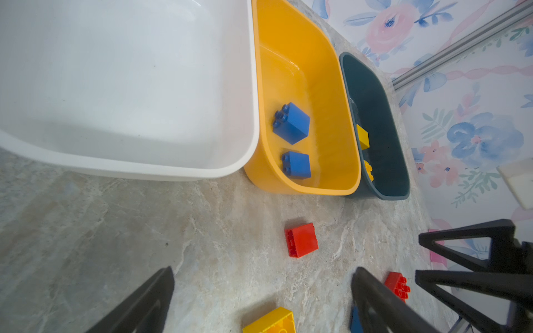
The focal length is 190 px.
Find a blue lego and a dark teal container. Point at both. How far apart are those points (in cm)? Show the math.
Blue lego: at (291, 123), depth ≈ 24.2 cm
Dark teal container: at (389, 186), depth ≈ 35.9 cm
Offset in the image plane ≈ 22.5 cm
Depth offset = 35.9 - 24.2 = 11.7 cm
Total distance = √(offset in the image plane² + depth offset²) = √(22.5² + 11.7²) = 25.4 cm
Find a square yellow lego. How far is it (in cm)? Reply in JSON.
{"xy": [276, 322], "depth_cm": 17.5}
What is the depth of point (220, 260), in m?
0.18
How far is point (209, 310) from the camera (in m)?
0.17
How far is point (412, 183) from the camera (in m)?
0.54
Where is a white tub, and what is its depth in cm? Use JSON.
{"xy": [128, 80], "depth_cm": 17.4}
